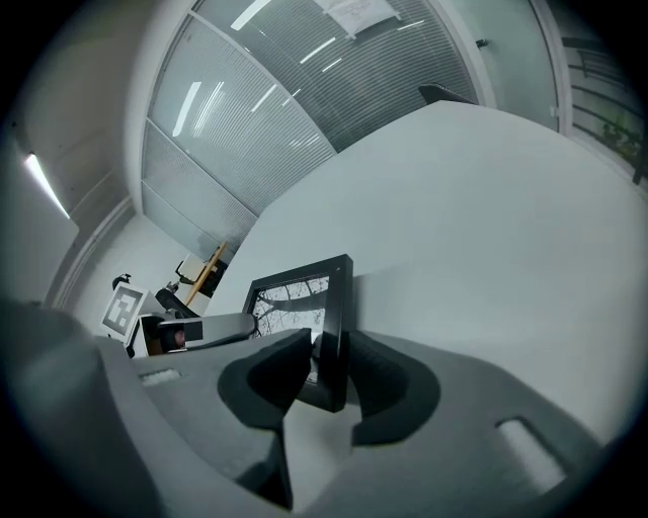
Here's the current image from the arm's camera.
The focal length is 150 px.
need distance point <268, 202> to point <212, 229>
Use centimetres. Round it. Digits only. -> 118
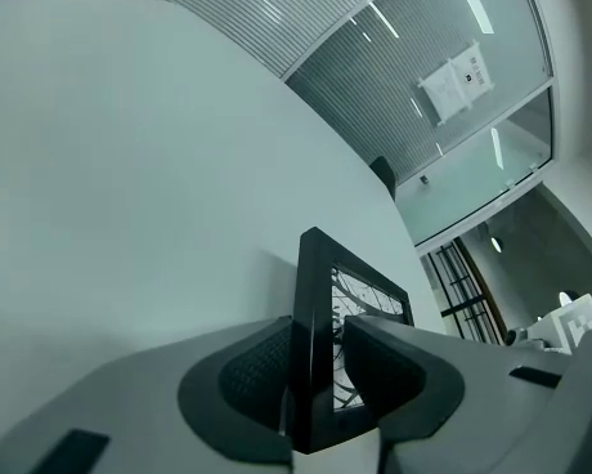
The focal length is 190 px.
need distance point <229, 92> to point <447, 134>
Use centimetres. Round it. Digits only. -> 146
